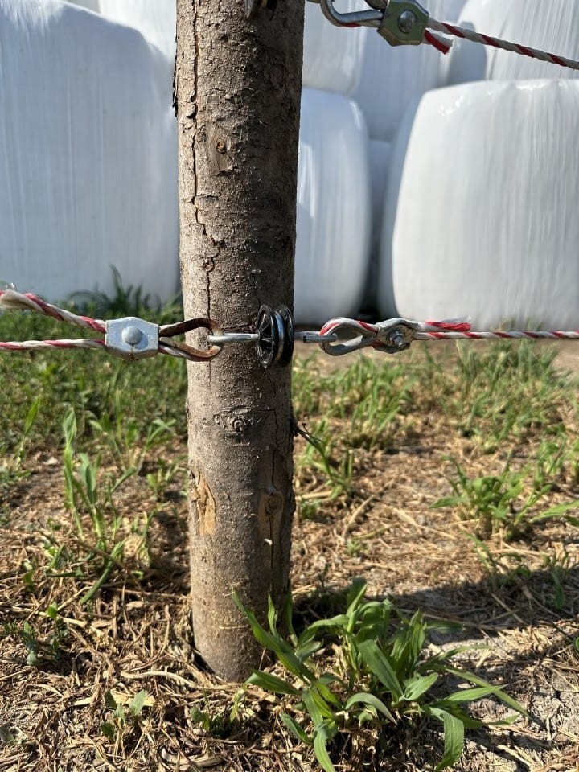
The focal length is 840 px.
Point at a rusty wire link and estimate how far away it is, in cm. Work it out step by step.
Position in the image: (190, 328)
Opposite edges: (159, 333), (222, 344)
Span in pixels = sqrt((222 - 159)**2 + (344 - 333)**2) = 64 px
Real span ~ 4.6 cm
Distance = focal length * real span / span in pixels = 840 * 4.6 / 64 = 60.4 cm
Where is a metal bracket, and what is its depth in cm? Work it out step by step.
Position in the image: (132, 338)
Opposite edges: (105, 334), (158, 341)
Span in pixels = sqrt((158 - 105)**2 + (341 - 334)**2) = 53 px
Real span ~ 3.7 cm
Distance = focal length * real span / span in pixels = 840 * 3.7 / 53 = 58.6 cm
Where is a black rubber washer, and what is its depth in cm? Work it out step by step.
Position in the image: (267, 336)
Opposite edges: (266, 305), (268, 367)
Span in pixels = sqrt((268 - 266)**2 + (367 - 305)**2) = 62 px
Real span ~ 4.5 cm
Distance = focal length * real span / span in pixels = 840 * 4.5 / 62 = 61.0 cm
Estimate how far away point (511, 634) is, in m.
0.82
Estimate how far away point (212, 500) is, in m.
0.72
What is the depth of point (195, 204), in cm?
66.0
